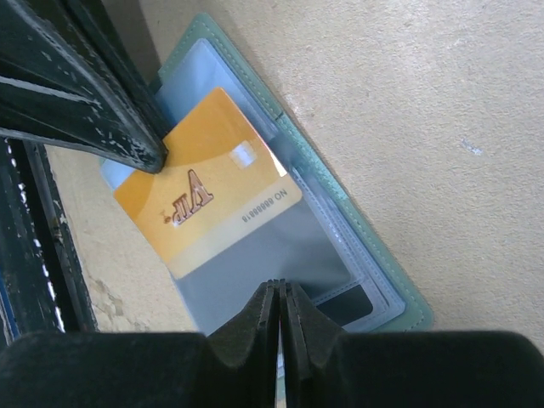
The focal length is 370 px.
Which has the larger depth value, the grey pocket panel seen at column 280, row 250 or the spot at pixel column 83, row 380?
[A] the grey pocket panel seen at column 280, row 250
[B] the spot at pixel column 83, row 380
[A]
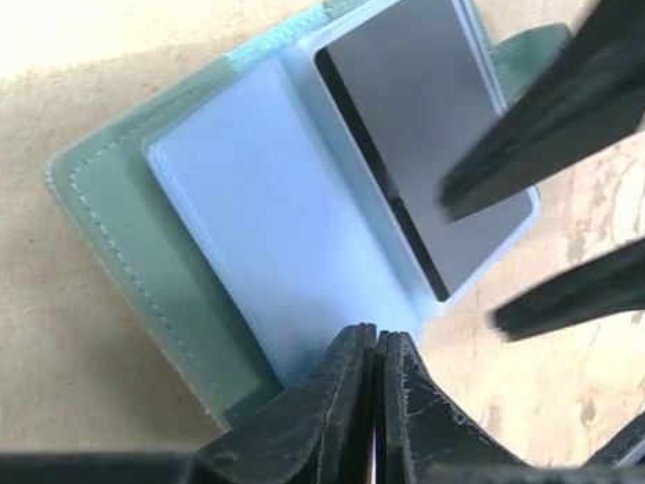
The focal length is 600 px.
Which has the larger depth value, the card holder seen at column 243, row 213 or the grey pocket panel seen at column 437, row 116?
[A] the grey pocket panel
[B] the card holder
[A]
